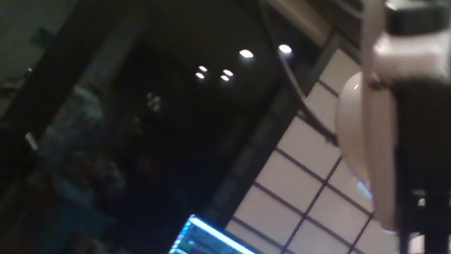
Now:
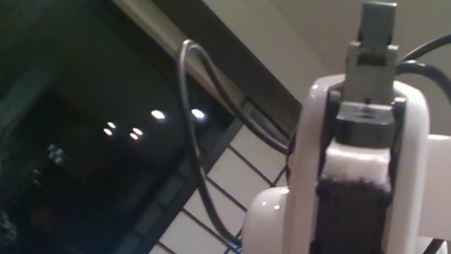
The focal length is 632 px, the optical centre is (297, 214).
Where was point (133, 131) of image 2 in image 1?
[224, 73]
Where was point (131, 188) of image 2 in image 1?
[225, 131]
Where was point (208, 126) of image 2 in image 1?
[296, 61]
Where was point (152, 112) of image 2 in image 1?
[240, 52]
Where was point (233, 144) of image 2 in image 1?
[322, 78]
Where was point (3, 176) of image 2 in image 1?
[107, 127]
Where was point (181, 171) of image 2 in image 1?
[272, 110]
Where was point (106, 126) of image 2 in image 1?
[198, 70]
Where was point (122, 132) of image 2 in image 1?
[213, 75]
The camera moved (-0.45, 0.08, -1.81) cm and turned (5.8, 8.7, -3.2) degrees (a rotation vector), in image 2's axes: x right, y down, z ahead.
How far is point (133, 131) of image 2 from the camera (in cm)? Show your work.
In image 1: (224, 73)
Lens distortion: small
With the camera's turn undone = (224, 73) rotated by (-5.8, -8.7, 3.2) degrees = (133, 129)
Parallax in y = 129 - 131 = -2 px, too small to triangulate
Estimated depth ~ 261.2 cm
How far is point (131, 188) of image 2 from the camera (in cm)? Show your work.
In image 1: (225, 131)
Lens distortion: small
With the camera's turn undone = (225, 131) rotated by (-5.8, -8.7, 3.2) degrees = (129, 187)
Parallax in x = 129 - 131 = -2 px, too small to triangulate
Estimated depth ~ 257.0 cm
